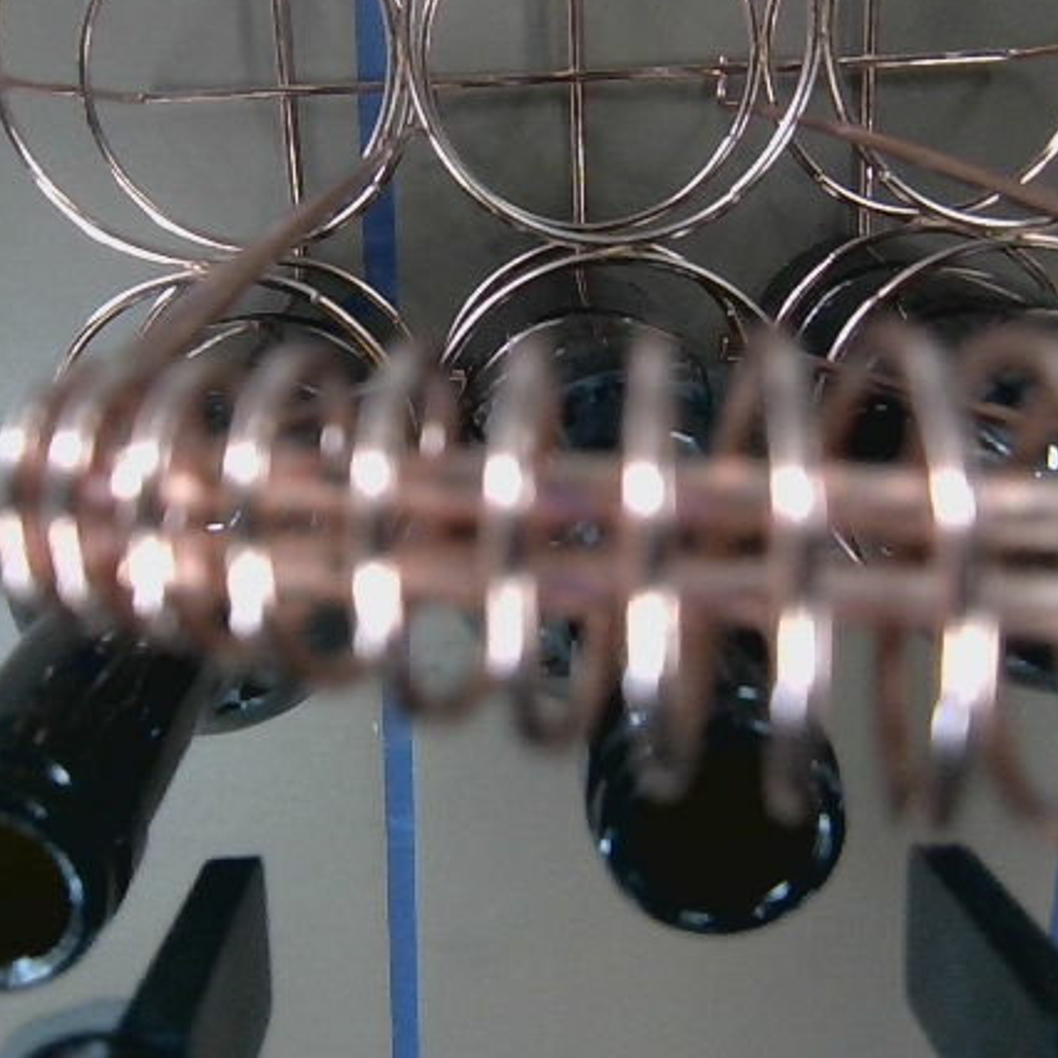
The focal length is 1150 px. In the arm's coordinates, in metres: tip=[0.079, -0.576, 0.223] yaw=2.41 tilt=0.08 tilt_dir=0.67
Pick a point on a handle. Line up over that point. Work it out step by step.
Handle: at (565, 512)
Spot straight below the gripper: (542, 524)
Offset right in the picture: about -0.002 m
Offset up in the picture: about 0.055 m
Picture right, in the arm's axes = (cos(yaw), sin(yaw)) = (cos(2.41), sin(2.41)) = (-0.744, 0.668)
Picture up, in the arm's axes = (-sin(yaw), cos(yaw)) = (-0.668, -0.744)
Move = offset right * picture right + offset up * picture up = -0.002 * (-0.744, 0.668) + 0.055 * (-0.668, -0.744) = (-0.035, -0.042) m
Goal = tip + move = (0.079, -0.576) + (-0.035, -0.042) = (0.044, -0.618) m
Length of the move = sqrt((-0.035)^2 + (-0.042)^2) = 0.055 m
Lined up to begin with (within 0.02 m)? 0.055 >= 0.02, so no
